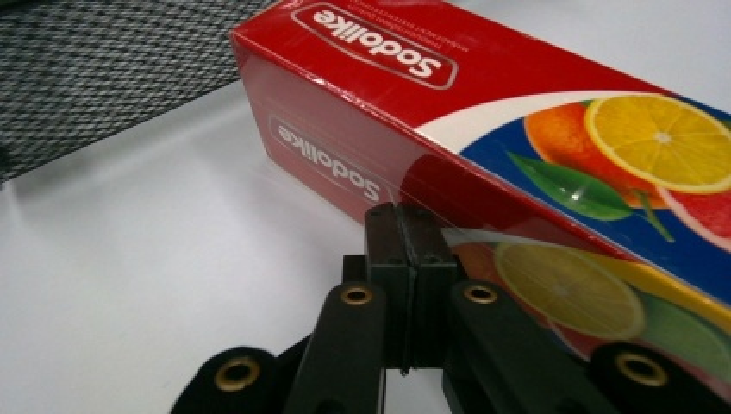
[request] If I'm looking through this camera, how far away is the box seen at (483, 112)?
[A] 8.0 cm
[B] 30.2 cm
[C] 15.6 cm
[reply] [A] 8.0 cm
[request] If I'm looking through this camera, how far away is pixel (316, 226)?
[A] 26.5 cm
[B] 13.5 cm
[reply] [B] 13.5 cm
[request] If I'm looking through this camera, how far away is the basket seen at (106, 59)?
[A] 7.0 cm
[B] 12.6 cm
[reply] [B] 12.6 cm
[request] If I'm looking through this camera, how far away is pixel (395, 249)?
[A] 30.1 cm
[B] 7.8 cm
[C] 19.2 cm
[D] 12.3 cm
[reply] [B] 7.8 cm
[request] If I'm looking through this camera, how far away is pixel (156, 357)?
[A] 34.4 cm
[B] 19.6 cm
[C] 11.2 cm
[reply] [C] 11.2 cm
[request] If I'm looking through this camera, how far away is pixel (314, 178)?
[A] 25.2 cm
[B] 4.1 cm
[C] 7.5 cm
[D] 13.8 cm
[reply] [D] 13.8 cm
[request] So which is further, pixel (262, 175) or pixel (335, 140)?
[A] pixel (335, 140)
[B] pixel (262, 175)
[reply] [B] pixel (262, 175)
